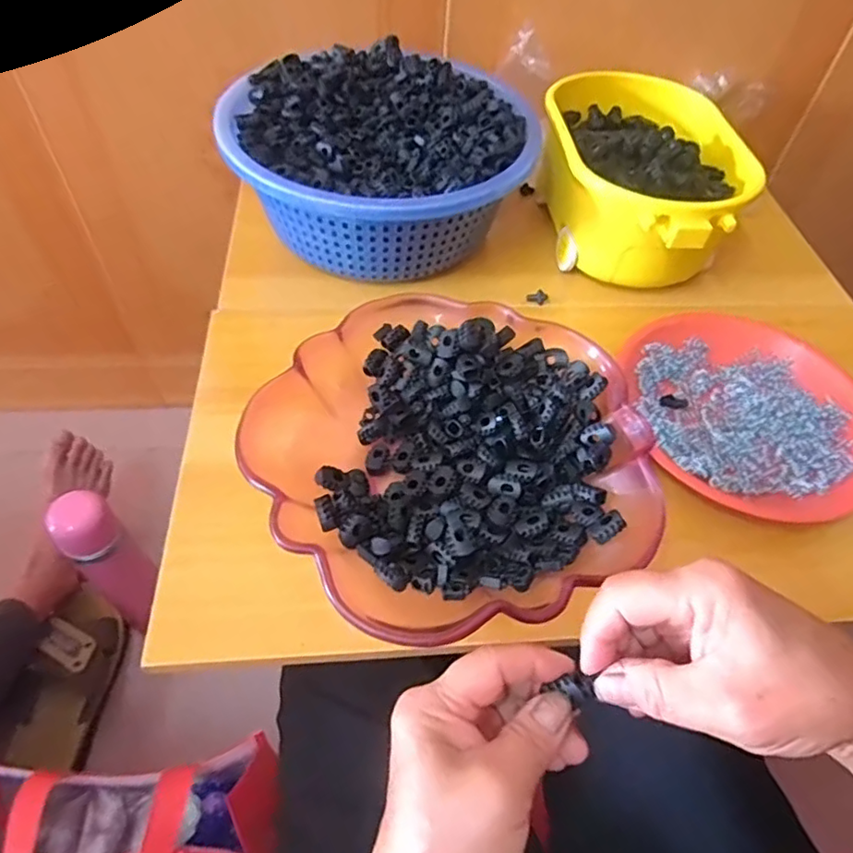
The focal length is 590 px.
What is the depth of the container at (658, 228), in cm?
57.0
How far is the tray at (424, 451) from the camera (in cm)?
39.4
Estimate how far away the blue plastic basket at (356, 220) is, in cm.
54.8
